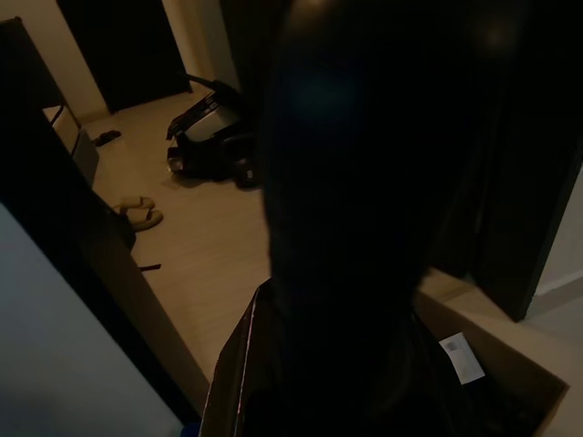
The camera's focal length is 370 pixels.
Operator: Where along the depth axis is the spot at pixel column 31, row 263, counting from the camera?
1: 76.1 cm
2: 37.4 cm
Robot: 2
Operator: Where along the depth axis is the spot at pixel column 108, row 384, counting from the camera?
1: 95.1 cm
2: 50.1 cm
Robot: 2
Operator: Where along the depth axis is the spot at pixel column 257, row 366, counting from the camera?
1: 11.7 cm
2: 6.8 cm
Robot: 2
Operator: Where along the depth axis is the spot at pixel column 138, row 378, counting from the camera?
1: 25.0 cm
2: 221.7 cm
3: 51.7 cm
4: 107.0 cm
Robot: 3
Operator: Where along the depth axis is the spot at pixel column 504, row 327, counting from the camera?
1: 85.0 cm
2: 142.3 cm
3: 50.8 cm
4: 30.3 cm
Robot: 1
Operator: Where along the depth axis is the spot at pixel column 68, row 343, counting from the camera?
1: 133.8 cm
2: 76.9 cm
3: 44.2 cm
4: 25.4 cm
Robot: 3
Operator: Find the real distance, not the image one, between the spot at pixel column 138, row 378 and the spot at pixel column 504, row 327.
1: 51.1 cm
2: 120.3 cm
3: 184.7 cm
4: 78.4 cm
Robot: 4
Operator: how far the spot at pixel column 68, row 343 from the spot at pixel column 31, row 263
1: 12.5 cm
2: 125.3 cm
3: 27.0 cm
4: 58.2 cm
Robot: 1
